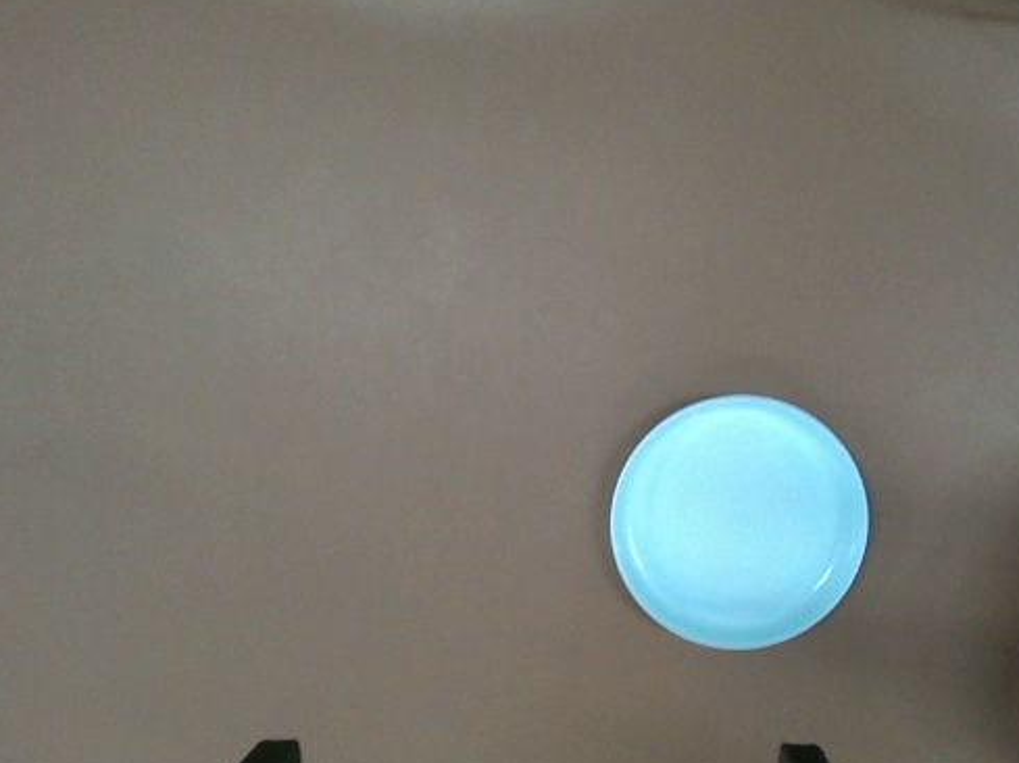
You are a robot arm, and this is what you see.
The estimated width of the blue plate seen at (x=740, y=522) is 189 millimetres.
